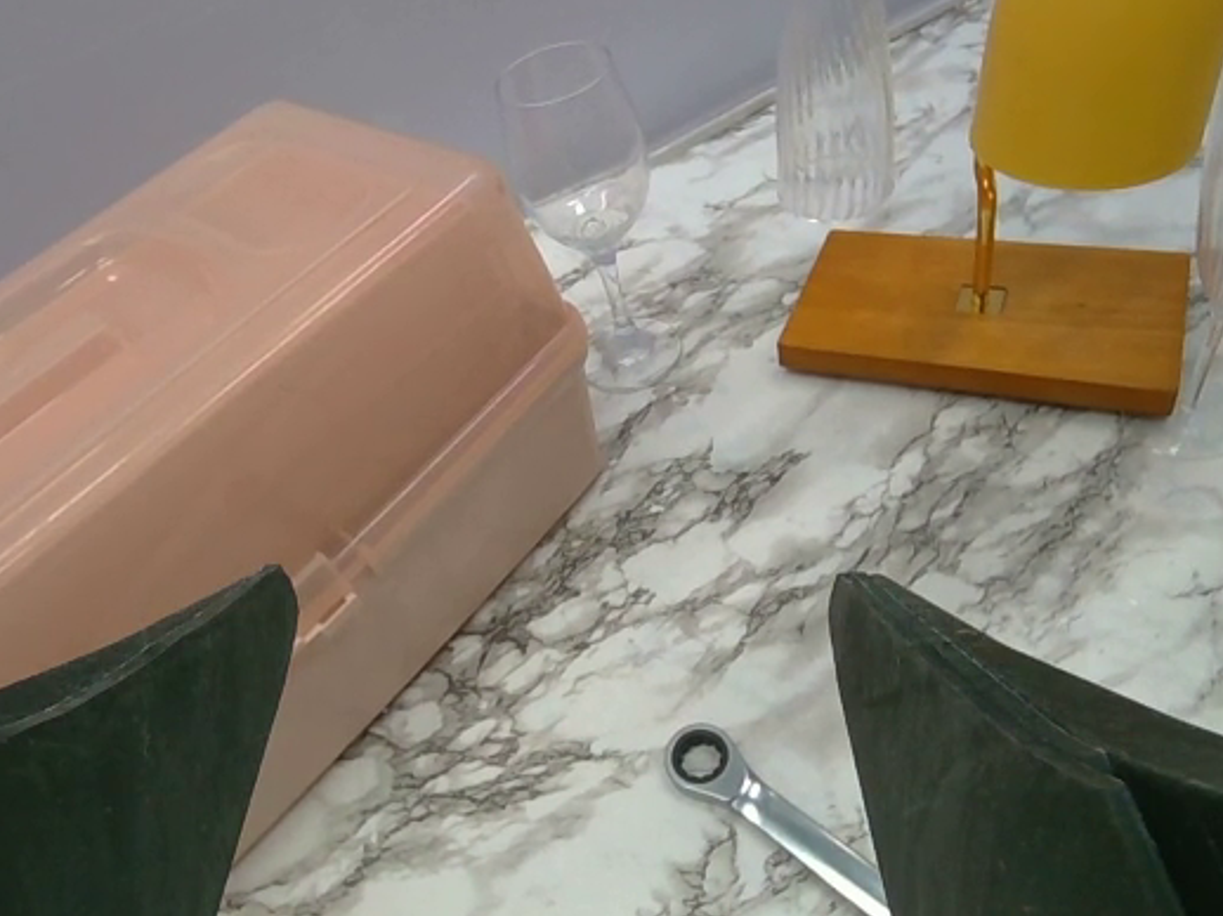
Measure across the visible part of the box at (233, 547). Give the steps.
Physical span ≈ 27.1 cm
Endpoints: (38, 260), (359, 733)
Apparent span = √((359 - 38)² + (733 - 260)²) = 572 px
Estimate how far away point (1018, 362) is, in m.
0.504
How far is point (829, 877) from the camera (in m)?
0.377
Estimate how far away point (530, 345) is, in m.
0.447
